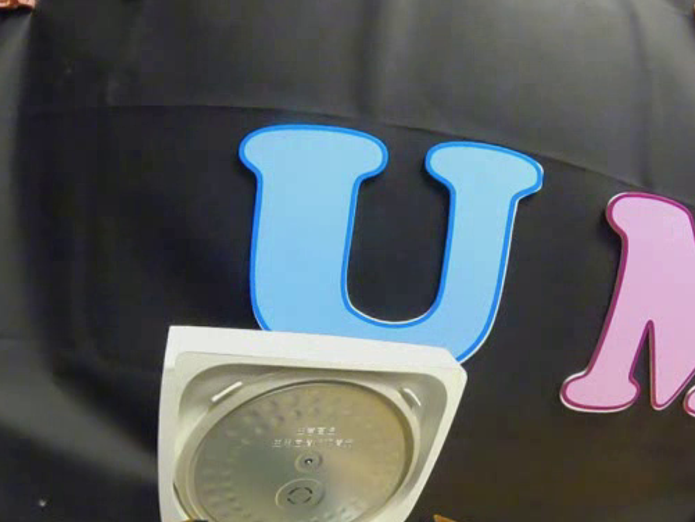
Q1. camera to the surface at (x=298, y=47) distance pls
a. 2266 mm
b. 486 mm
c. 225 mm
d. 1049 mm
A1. b

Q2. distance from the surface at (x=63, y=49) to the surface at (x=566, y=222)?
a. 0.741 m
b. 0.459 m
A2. a

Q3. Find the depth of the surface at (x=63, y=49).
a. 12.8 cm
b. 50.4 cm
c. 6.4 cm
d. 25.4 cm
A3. b

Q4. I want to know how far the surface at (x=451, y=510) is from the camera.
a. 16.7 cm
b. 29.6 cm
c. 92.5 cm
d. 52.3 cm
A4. d

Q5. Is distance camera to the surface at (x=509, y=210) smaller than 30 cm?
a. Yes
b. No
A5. b

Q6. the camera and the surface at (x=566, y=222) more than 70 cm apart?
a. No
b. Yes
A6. a

